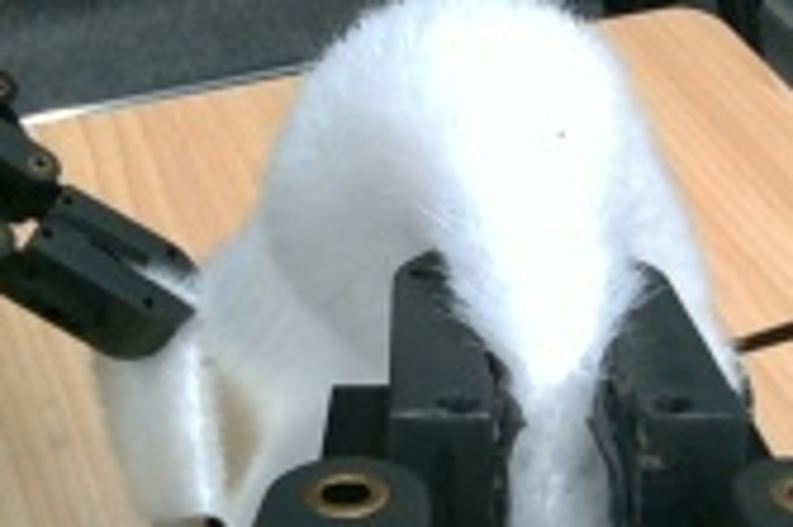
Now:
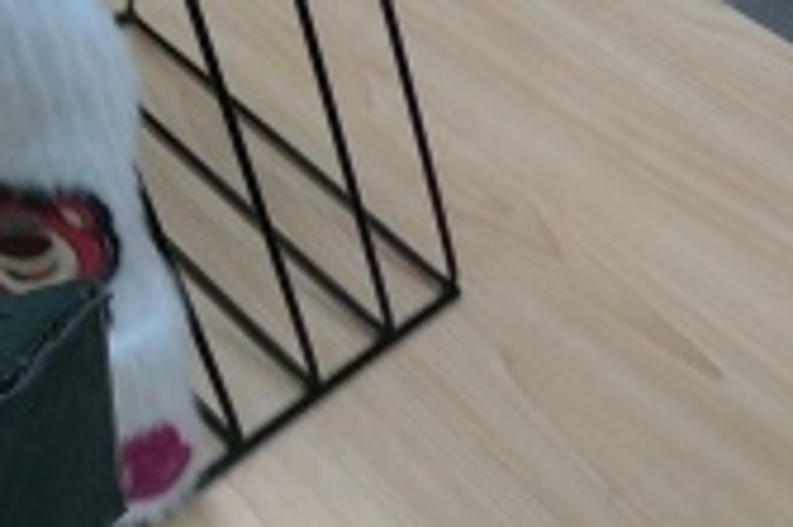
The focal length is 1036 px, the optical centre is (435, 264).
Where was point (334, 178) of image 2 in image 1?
out of view
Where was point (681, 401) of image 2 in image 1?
out of view
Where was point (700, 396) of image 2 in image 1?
out of view
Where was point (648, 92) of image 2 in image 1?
out of view
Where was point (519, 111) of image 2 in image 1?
out of view
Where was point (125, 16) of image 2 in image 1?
hidden
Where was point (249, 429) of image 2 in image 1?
out of view
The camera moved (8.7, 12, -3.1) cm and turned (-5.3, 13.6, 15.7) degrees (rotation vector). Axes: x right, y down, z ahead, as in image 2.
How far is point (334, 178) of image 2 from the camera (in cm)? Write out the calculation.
Match in image 1: out of view, so can't triangulate
Estimated depth ≈ 38.6 cm
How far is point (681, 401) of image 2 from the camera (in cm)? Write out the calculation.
Match in image 1: out of view, so can't triangulate
Estimated depth ≈ 34.4 cm
